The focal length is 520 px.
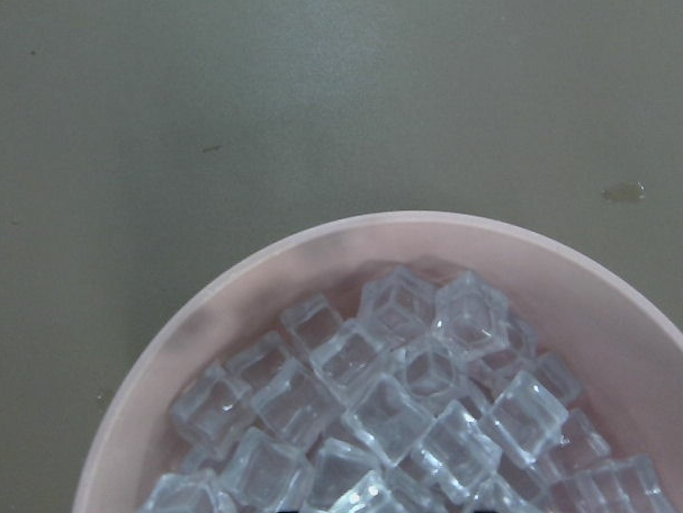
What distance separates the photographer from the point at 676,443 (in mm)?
172

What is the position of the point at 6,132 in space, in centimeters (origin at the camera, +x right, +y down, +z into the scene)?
(-17.9, -6.6, 27.6)

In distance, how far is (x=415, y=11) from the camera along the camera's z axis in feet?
0.951

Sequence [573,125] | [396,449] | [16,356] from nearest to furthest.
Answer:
[396,449]
[16,356]
[573,125]

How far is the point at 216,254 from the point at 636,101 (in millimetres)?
238

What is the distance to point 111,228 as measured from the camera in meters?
0.266

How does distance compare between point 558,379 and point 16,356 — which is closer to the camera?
point 558,379

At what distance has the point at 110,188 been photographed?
0.885 ft

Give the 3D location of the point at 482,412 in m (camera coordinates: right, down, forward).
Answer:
(0.051, 0.057, 0.190)

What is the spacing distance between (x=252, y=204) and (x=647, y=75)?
0.225 metres

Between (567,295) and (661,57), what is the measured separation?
0.630 feet

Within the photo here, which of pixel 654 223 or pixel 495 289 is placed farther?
pixel 654 223

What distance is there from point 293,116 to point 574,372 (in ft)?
0.601

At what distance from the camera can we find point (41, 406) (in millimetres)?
248

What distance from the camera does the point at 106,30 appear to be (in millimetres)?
287

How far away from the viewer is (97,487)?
0.489 ft

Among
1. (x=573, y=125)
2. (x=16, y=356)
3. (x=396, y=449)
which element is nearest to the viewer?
(x=396, y=449)

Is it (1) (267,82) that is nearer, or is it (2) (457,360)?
(2) (457,360)

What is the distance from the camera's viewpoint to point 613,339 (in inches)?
6.94

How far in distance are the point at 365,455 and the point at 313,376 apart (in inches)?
1.28

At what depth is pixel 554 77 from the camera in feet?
0.927

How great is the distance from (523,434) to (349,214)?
132 mm

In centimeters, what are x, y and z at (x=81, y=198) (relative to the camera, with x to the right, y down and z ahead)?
(-13.4, -3.0, 26.9)
